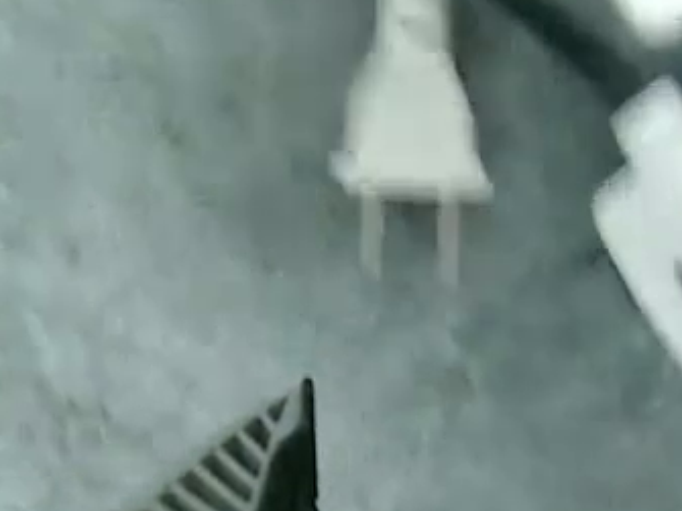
the loose plug at (410, 110) distance from lens (millimeters) = 148
which nearer the point at (233, 479) or the point at (538, 269) = point at (233, 479)
Euclidean distance the loose plug at (410, 110) to the point at (167, 192) (millimeters) = 51
viewer distance to the point at (5, 196) (millimeters) = 180
the point at (593, 357) observed depth (millimeters) = 155
the point at (507, 290) camera range (millimeters) = 157
true distance the point at (507, 290) to the point at (308, 88) (millimeters) = 50
